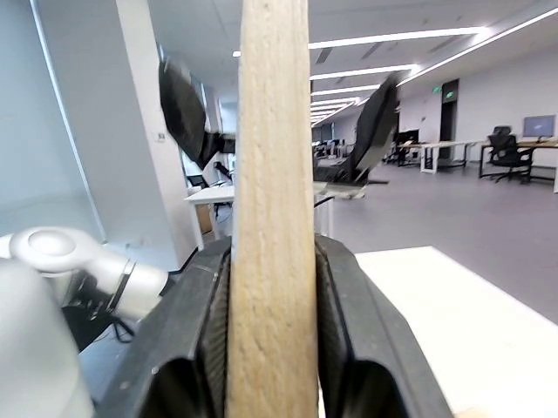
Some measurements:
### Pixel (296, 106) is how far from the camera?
Roughly 8.1 cm.

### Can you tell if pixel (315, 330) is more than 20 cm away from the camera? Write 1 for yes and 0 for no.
0

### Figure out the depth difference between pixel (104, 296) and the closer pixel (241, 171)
Around 26.3 cm, I think.

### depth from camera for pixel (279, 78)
It's 8.1 cm away.

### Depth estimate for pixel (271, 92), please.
Close to 8.1 cm.

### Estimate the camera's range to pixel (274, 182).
Looks like 7.6 cm.

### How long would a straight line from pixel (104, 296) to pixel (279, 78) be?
That's roughly 36.9 cm.

